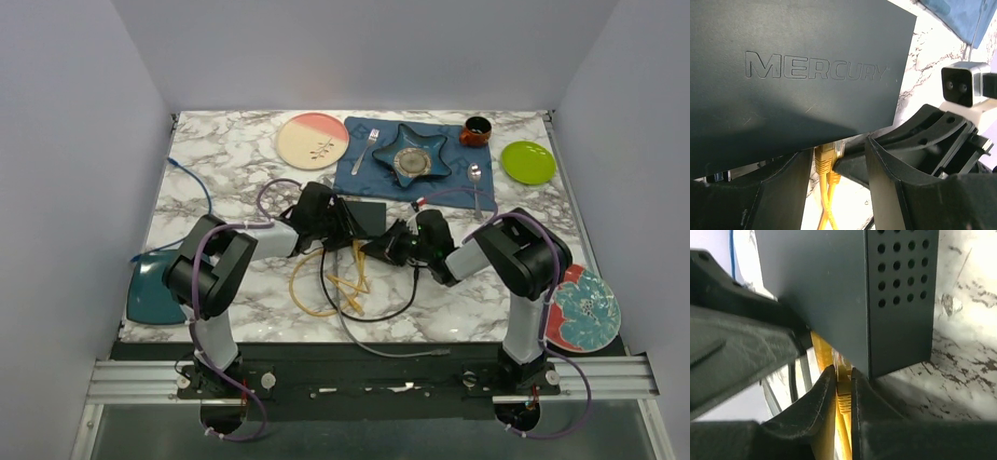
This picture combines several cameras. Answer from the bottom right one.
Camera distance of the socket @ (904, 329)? 8.3 centimetres
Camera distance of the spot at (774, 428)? 7.3 centimetres
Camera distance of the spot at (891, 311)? 7.8 centimetres
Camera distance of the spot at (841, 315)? 9.2 centimetres
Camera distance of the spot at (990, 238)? 6.3 centimetres
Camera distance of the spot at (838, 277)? 8.7 centimetres
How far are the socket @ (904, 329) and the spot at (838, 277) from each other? 2.6 centimetres
